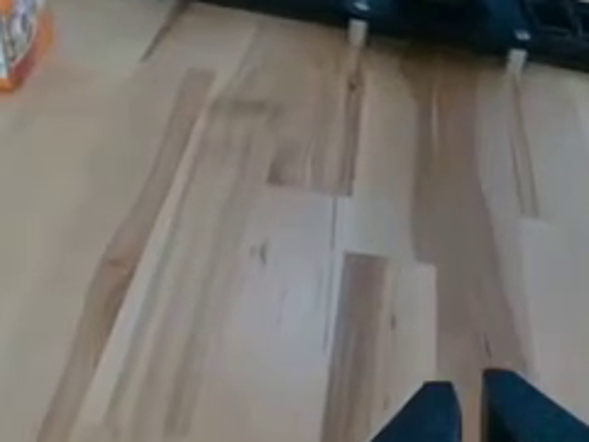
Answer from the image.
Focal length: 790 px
Query: Depth difference? the point at [240, 50] vs. the point at [194, 340]. (Unit: millimetres) No need to be exact. Leave out the unit.
Result: 182
Query: From the camera, how far is the point at [30, 230]? (Unit: millimetres) No need to be exact. Leave out the unit.
Result: 367
Query: In this picture, how far from the camera is the point at [218, 308]? (Unit: millimetres) No need to be exact. Leave out the unit.
Result: 342
Query: Let me check the distance from the point at [30, 230] to the point at [377, 181]. (Unit: millimetres) No need to be exact. Leave out the unit.
Result: 170
Query: is the point at [345, 42] closer than 800 mm to the camera
Result: yes
Query: Work out how far the point at [477, 284] is from the camera's viewpoint. (Unit: millimetres) No need to be exact. Leave out the unit.
Result: 366
